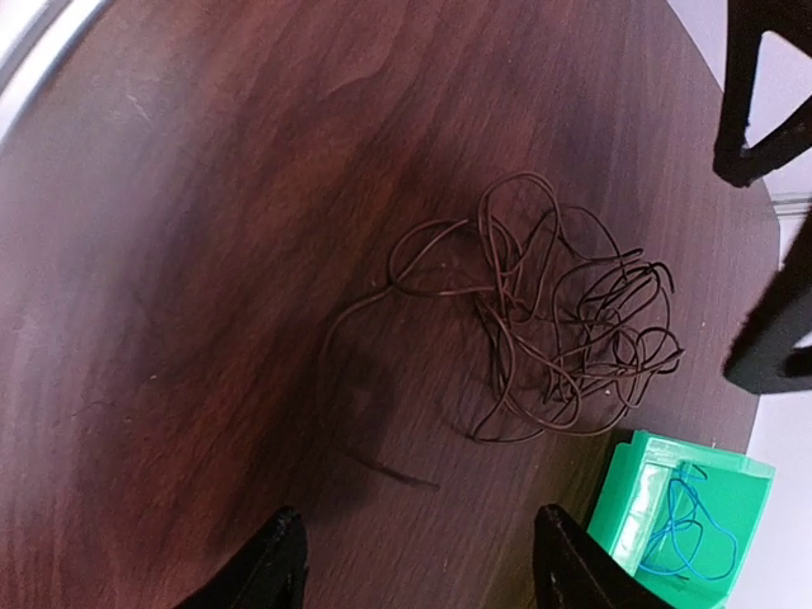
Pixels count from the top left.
Quick sanity check: is the green bin at (632,504) closer than 10 inches to the end effector tips? Write 1 for yes and 0 for no.
1

